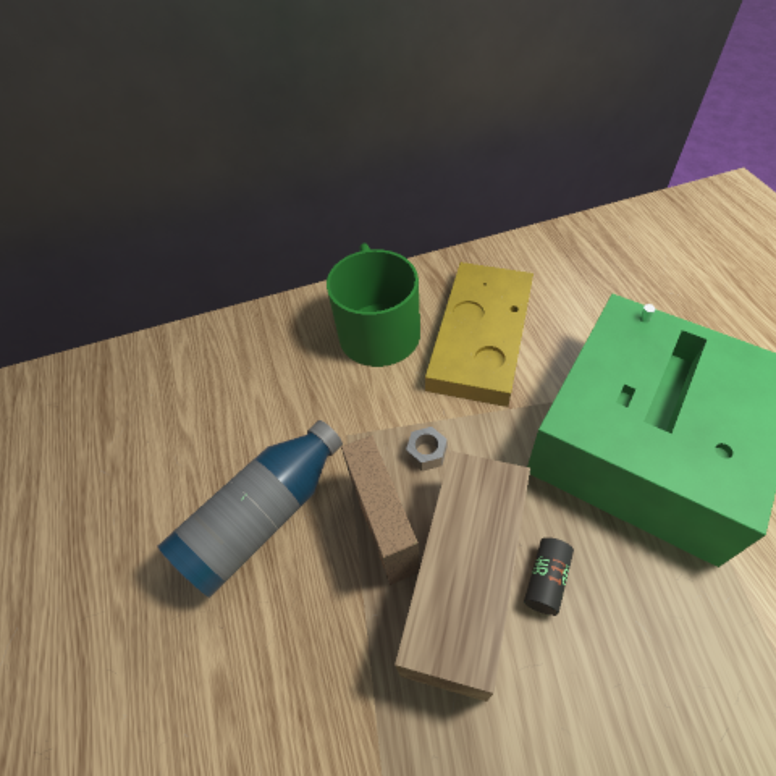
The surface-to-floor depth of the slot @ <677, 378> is 3.3 centimeters.
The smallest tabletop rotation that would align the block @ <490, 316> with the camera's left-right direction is 74°.
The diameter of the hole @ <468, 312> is 3.2 centimeters.
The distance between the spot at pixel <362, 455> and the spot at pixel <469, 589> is 12.2 centimeters.
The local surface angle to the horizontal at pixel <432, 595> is 0°.
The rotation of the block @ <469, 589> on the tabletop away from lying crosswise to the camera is 73°.
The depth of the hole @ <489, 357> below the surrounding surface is 0.6 centimeters.
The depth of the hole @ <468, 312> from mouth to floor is 0.4 centimeters.
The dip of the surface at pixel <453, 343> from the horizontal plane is 0°.
